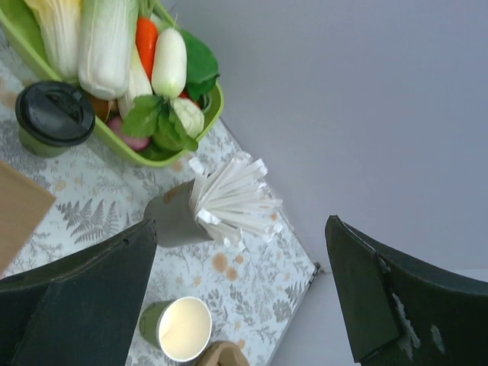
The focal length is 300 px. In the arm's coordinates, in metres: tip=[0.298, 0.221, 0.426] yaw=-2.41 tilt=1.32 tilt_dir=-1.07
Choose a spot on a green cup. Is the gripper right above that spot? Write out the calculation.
Green cup: pixel (175, 325)
Going straight down, the gripper lands at: (62, 272)
Error right in the picture ~ 0.143 m
Error up in the picture ~ -0.074 m
Picture right, in the arm's axes = (cos(yaw), sin(yaw)) = (cos(-2.41), sin(-2.41)) = (-0.744, -0.668)
Picture up, in the arm's axes = (-sin(yaw), cos(yaw)) = (0.668, -0.744)
Move = error right * picture right + error up * picture up = 0.143 * (-0.744, -0.668) + (-0.074) * (0.668, -0.744) = (-0.156, -0.040) m
New position = tip + move = (0.298, 0.221) + (-0.156, -0.040) = (0.142, 0.181) m
Length of the move = sqrt((-0.156)**2 + (-0.040)**2) = 0.161 m
Lined up (within 0.02 m)? 0.161 >= 0.02, so no
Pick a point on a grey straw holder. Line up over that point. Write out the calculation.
Grey straw holder: pixel (178, 229)
Going straight down, the gripper lands at: (62, 272)
Error right in the picture ~ 0.134 m
Error up in the picture ~ 0.068 m
Picture right, in the arm's axes = (cos(yaw), sin(yaw)) = (cos(-2.41), sin(-2.41)) = (-0.744, -0.668)
Picture up, in the arm's axes = (-sin(yaw), cos(yaw)) = (0.668, -0.744)
Move = error right * picture right + error up * picture up = 0.134 * (-0.744, -0.668) + 0.068 * (0.668, -0.744) = (-0.054, -0.140) m
New position = tip + move = (0.298, 0.221) + (-0.054, -0.140) = (0.244, 0.081) m
Length of the move = sqrt((-0.054)**2 + (-0.140)**2) = 0.150 m
Lined up before the move (within 0.02 m)? 0.150 >= 0.02, so no
